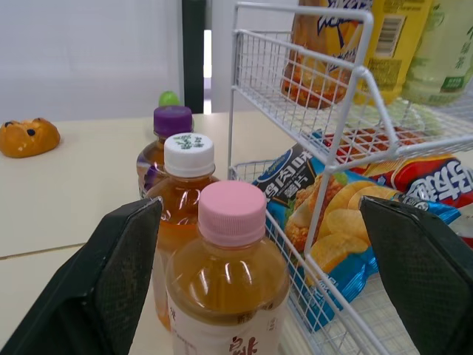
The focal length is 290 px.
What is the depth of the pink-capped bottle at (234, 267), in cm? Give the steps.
Physical span ≈ 5.6 cm
Endpoints: (167, 267), (287, 267)
Apparent span = 287 - 167 = 120 px
Distance from the camera = focal length × physical span / apparent span = 290 × 5.6 / 120 = 13.5 cm
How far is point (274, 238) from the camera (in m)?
0.267
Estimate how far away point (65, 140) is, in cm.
51.3
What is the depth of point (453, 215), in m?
0.218
